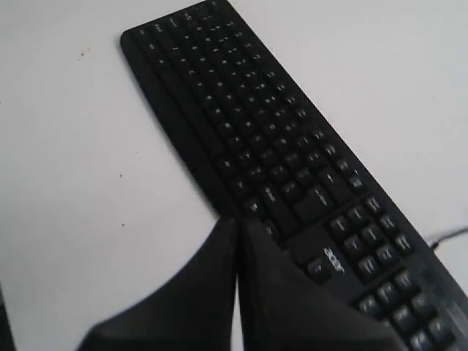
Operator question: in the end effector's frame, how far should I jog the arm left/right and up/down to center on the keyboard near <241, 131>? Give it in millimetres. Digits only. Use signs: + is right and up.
[9, -23]
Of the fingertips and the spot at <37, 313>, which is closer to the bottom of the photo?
the spot at <37, 313>
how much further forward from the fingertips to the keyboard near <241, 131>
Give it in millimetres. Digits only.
242
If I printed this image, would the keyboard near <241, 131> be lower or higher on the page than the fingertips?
higher
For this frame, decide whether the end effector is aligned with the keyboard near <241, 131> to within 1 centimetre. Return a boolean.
false
